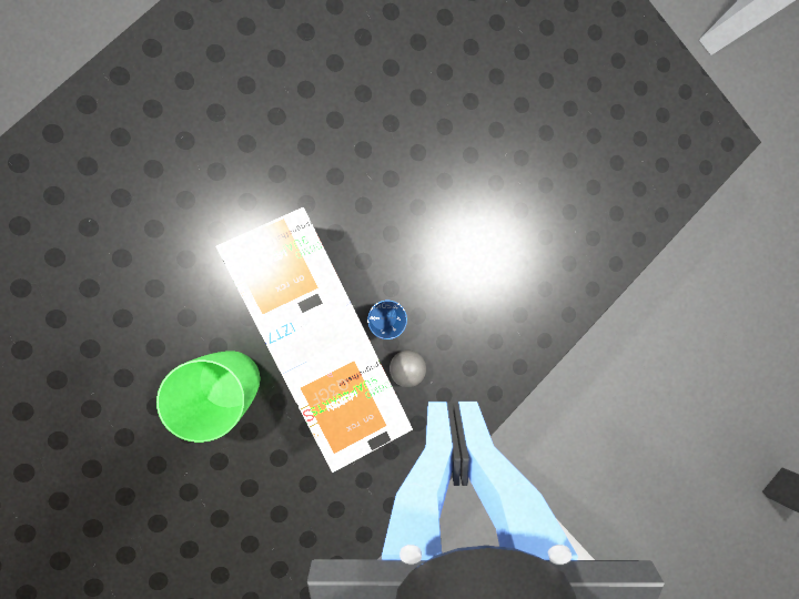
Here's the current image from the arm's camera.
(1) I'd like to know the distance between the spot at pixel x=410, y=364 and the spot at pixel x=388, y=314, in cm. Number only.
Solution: 7.7
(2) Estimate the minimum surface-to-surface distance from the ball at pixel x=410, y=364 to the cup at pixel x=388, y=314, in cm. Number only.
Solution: 2.7
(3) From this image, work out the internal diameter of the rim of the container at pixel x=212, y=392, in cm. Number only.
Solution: 8.2
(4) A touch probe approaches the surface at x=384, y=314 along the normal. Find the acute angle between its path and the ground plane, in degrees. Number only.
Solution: 90
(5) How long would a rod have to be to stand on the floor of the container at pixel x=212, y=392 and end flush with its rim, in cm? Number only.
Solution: 9.6
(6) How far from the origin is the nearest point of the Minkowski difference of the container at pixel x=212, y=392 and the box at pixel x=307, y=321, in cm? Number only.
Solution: 4.6
